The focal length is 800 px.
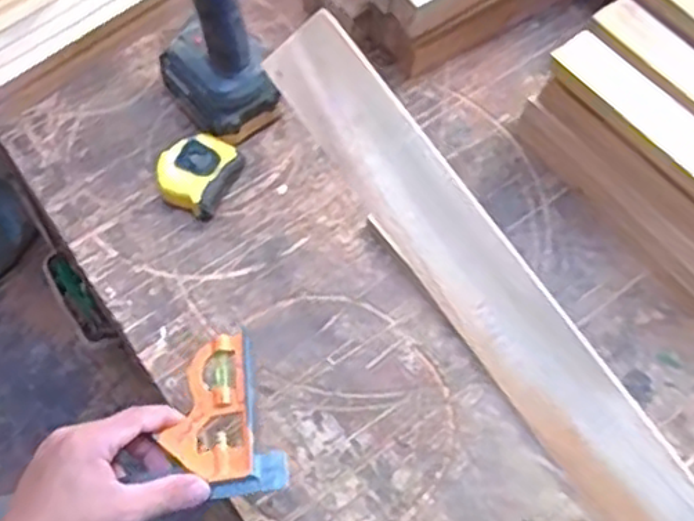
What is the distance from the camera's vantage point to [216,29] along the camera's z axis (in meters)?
0.696

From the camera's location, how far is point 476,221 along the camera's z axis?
1.183 ft

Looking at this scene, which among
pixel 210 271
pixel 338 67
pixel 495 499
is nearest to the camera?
pixel 338 67

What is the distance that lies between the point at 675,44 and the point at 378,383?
0.394 meters

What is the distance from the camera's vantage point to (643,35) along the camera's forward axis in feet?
2.370

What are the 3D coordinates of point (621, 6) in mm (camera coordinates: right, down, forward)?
(237, -223, 726)

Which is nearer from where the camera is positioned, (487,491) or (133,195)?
(487,491)

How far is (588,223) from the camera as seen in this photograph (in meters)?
0.765

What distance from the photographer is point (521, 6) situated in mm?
885

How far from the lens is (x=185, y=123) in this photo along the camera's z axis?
806 mm

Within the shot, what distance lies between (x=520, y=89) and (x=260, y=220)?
0.305m

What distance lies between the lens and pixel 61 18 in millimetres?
790

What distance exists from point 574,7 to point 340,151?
1.906ft

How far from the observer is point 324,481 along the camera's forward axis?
63.9cm

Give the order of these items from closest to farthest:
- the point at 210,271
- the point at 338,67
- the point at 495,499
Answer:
the point at 338,67 → the point at 495,499 → the point at 210,271

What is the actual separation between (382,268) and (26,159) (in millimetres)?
367

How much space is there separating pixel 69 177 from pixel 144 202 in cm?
8.0

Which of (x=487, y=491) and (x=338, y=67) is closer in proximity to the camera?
(x=338, y=67)

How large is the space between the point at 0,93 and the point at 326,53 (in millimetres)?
508

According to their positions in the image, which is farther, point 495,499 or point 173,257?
point 173,257

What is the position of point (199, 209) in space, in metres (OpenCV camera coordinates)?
(-0.137, -0.047, 0.731)

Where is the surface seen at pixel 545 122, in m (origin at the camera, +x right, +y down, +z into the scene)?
(0.180, -0.127, 0.756)

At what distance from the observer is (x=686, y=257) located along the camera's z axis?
28.52 inches
